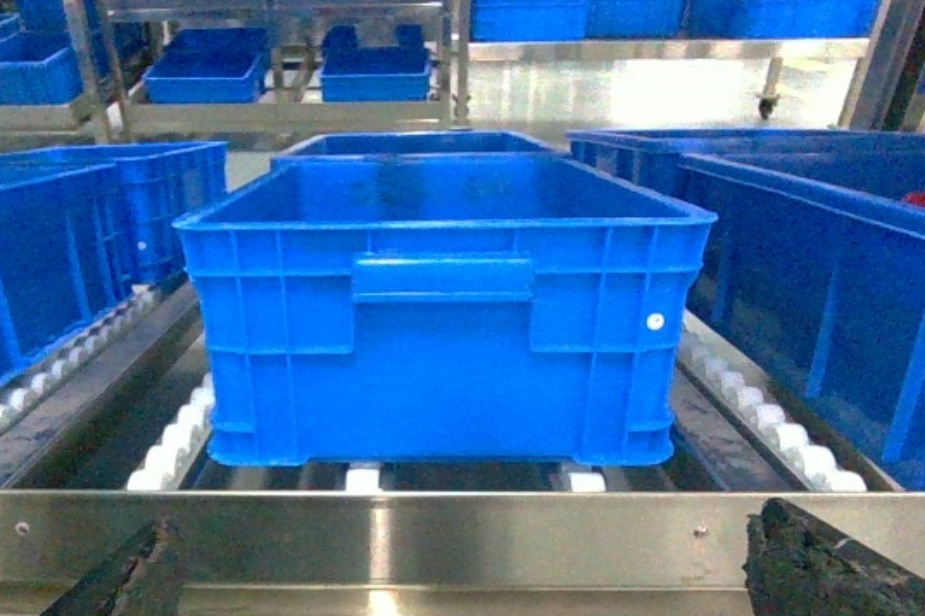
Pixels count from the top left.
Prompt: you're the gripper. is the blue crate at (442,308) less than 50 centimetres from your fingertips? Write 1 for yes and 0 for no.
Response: 1

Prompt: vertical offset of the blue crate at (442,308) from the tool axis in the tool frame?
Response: down by 8.7 centimetres

